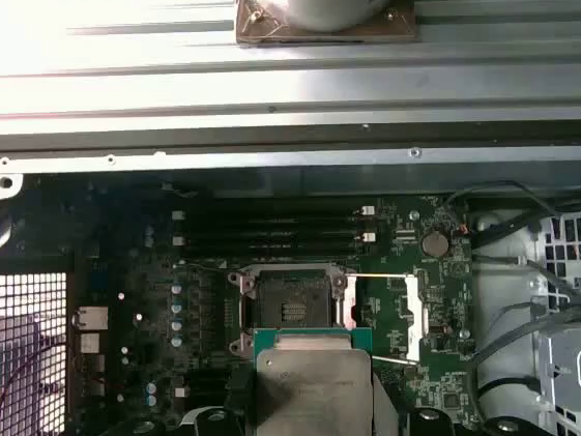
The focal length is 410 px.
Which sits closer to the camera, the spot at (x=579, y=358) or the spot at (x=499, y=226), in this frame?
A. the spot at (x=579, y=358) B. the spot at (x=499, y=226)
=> A
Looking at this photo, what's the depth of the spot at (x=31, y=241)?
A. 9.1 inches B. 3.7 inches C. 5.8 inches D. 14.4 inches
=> A
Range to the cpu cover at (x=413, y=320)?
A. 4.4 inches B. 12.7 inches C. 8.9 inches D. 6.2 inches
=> B
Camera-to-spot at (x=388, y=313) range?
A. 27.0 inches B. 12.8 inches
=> B
